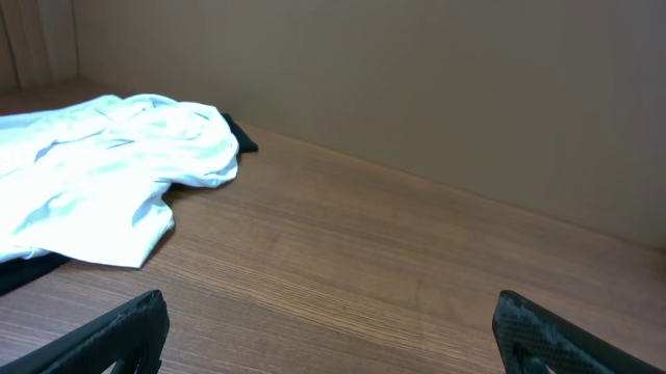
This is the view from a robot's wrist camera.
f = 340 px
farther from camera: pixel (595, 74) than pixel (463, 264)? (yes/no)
Yes
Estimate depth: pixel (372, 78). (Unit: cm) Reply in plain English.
Pixel (372, 78) sits about 54.5 centimetres away.
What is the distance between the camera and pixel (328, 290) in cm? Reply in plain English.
The depth is 32.8 centimetres.
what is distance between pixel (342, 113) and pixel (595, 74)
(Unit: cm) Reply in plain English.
38.7 centimetres
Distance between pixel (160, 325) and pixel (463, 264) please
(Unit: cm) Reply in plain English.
The distance is about 39.9 centimetres.
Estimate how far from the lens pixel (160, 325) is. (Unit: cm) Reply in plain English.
Approximately 9.2 centimetres.
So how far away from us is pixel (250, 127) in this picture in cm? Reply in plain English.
Pixel (250, 127) sits about 60.4 centimetres away.
